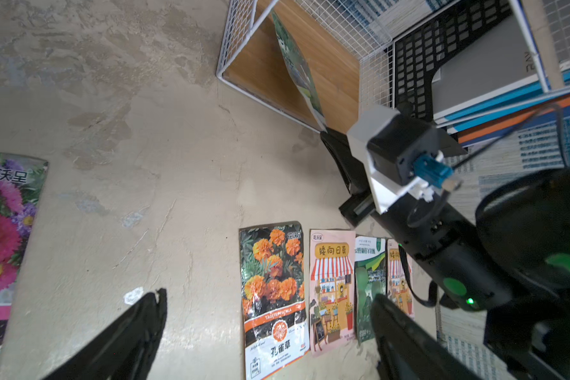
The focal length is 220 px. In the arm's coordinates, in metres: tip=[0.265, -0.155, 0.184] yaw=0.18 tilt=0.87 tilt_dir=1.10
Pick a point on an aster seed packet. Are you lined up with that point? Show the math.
Aster seed packet: pixel (271, 244)
Going straight down, the gripper lands at: (174, 258)
Offset right in the picture ≈ 0.124 m
Offset up in the picture ≈ 0.008 m
Picture right, in the arm's axes = (cos(yaw), sin(yaw)) = (cos(0.18), sin(0.18)) = (0.984, 0.179)
Picture up, in the arm's axes = (-sin(yaw), cos(yaw)) = (-0.179, 0.984)
Move = offset right × picture right + offset up × picture up = 0.124 × (0.984, 0.179) + 0.008 × (-0.179, 0.984) = (0.121, 0.030) m
Target = tip + move = (0.265, -0.155) + (0.121, 0.030) = (0.386, -0.125) m
Length of the move = √(0.121² + 0.030²) = 0.125 m
Lined up (within 0.02 m)? 0.125 ≥ 0.02, so no
